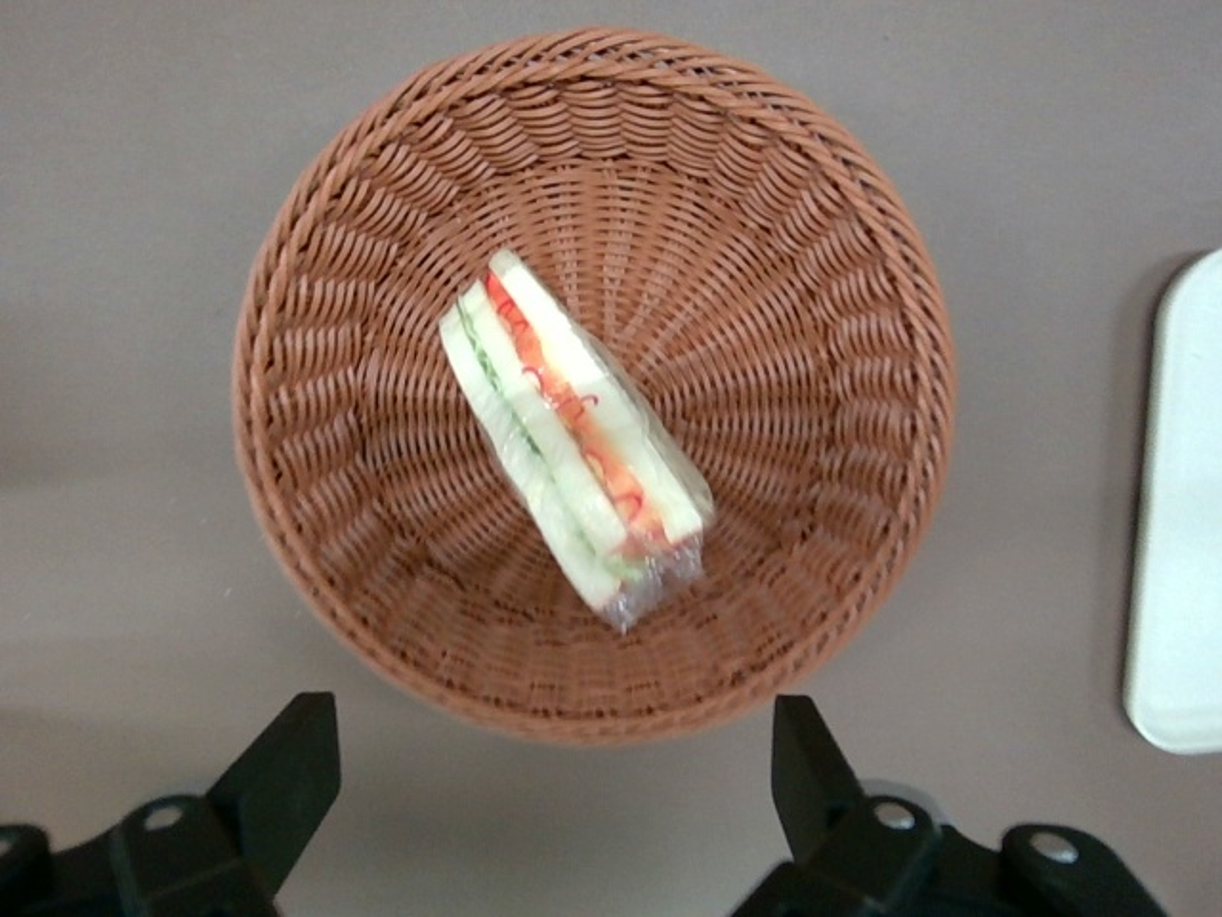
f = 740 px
The real-world width of the round reddish-brown woven basket is close to 28.8 cm.
